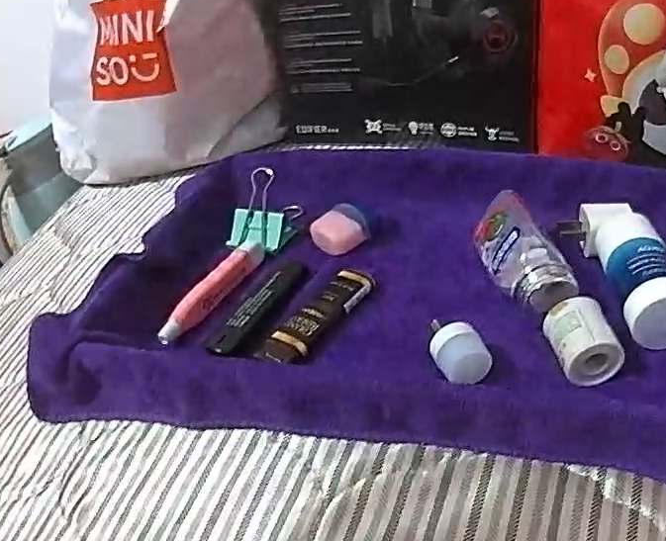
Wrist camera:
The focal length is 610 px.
Could you work out the distance between the point at (135, 440) and the point at (168, 5)?
Options: 19 inches | 13 inches | 43 inches | 28 inches
13 inches
In this image, which is closer: the point at (135, 440) or the point at (494, 408)?
Options: the point at (135, 440) | the point at (494, 408)
the point at (494, 408)
i need the depth for the point at (106, 451)
Options: 19 inches | 5 inches | 12 inches | 7 inches
12 inches
